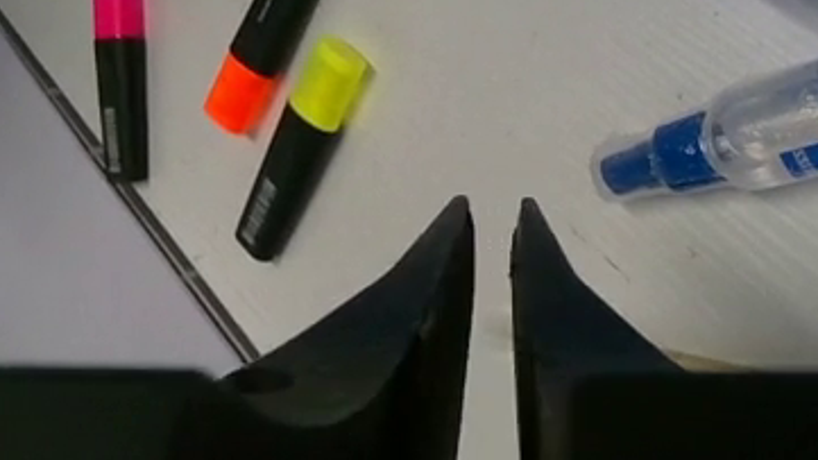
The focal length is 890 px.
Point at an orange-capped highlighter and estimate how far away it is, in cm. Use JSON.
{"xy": [282, 10], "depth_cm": 37.9}
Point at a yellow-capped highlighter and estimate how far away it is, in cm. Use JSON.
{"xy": [336, 71], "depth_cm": 36.2}
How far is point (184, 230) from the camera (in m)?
0.435
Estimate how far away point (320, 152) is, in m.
0.375
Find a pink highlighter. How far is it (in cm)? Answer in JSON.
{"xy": [118, 26], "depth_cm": 44.1}
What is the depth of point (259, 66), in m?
0.386
